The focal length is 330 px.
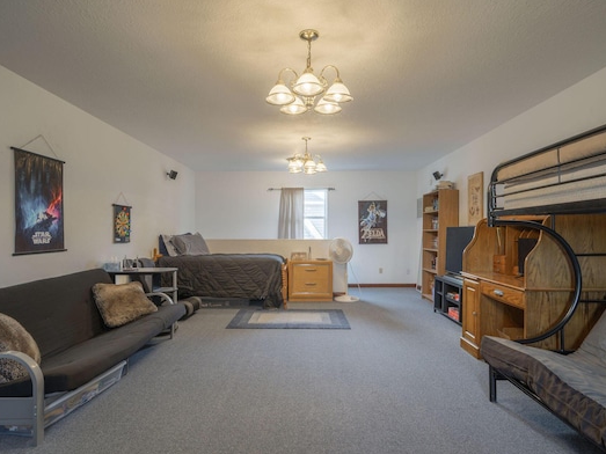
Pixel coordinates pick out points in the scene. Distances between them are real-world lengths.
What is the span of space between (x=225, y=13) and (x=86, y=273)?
2.60 metres

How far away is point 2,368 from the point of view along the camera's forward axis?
1833 millimetres

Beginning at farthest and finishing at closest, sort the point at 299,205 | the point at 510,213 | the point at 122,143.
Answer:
1. the point at 299,205
2. the point at 122,143
3. the point at 510,213

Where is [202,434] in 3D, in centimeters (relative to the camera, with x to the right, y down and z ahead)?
(-58, 120, 190)

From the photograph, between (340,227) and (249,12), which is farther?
(340,227)

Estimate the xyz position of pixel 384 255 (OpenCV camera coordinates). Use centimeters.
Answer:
(171, 60, 698)

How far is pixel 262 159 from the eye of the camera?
590 centimetres

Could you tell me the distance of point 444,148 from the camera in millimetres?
5111

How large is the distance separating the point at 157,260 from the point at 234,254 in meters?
1.38

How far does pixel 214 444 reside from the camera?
71.6 inches

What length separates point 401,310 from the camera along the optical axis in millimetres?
4894

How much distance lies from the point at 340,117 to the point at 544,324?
8.87 ft

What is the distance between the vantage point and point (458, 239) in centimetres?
453

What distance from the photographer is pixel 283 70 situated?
235 cm

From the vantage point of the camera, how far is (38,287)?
8.42ft

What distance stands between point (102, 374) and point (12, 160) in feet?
6.04

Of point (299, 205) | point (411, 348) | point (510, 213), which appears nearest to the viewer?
point (510, 213)

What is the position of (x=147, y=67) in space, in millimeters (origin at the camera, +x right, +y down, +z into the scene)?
(-1184, -1213, 2567)

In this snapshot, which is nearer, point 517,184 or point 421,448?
point 421,448

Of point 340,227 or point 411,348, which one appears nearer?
point 411,348

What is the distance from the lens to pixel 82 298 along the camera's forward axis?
2.89 metres

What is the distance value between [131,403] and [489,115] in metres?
4.20

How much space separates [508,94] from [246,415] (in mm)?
3395
